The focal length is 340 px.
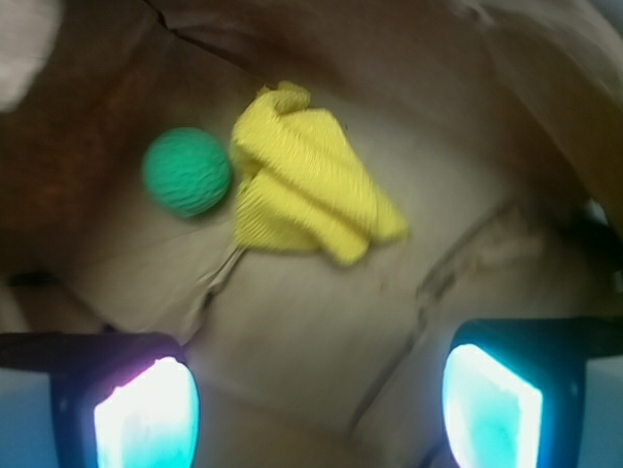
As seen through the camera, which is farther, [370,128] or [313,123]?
[370,128]

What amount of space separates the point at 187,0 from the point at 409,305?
17.6 centimetres

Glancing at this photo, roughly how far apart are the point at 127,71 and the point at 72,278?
0.365 feet

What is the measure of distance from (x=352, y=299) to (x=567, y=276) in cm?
10.6

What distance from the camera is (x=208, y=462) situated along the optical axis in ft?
0.574

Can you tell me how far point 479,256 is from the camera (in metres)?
0.159

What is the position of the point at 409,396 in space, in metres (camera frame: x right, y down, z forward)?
(0.051, 0.084, 0.174)

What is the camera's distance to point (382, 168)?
175 mm

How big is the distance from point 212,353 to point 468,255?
0.454ft

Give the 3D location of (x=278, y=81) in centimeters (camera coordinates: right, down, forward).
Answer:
(-1.7, -7.9, 17.4)

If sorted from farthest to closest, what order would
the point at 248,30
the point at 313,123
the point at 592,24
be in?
the point at 248,30
the point at 313,123
the point at 592,24

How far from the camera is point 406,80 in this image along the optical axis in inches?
6.00

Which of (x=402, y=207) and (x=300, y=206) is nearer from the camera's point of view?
(x=300, y=206)

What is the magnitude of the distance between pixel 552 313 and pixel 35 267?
262mm

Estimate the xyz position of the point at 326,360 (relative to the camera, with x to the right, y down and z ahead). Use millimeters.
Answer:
(8, 66, 176)

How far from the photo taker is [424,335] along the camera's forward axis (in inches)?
6.87

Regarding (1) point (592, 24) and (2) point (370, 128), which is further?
(2) point (370, 128)

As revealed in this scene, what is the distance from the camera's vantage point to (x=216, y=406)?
0.577 ft

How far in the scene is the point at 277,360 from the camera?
17.7 cm

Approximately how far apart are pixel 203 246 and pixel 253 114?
0.265 feet

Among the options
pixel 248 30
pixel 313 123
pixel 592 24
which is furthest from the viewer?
pixel 248 30

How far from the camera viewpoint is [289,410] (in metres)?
0.176

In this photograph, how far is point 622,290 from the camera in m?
0.140
